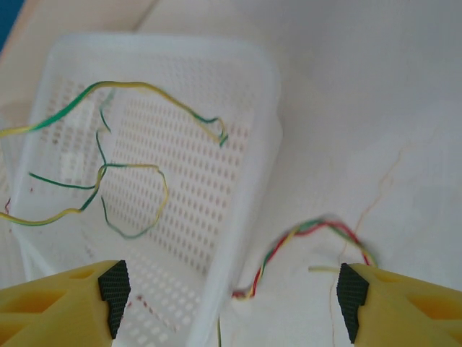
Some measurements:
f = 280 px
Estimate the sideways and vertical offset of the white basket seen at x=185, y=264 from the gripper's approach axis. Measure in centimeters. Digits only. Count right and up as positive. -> -5.5, -17.1
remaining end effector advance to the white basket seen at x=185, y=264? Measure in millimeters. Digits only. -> 179
